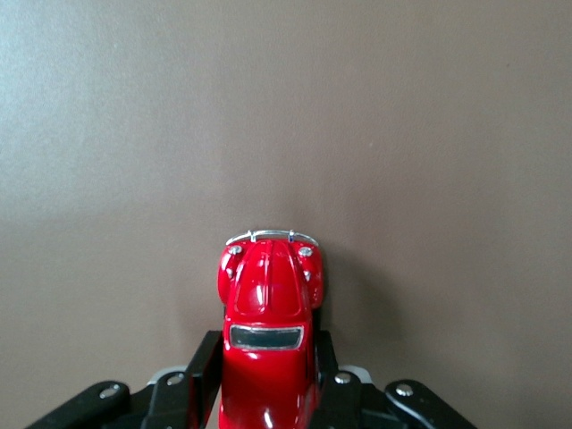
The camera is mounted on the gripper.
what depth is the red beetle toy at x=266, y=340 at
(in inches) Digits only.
4.8
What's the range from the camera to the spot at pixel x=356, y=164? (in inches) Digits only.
6.5
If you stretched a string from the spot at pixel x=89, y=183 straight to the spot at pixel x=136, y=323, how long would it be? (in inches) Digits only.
2.8
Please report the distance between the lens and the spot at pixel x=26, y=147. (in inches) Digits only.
6.6
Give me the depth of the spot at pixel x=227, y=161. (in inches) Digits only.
6.6
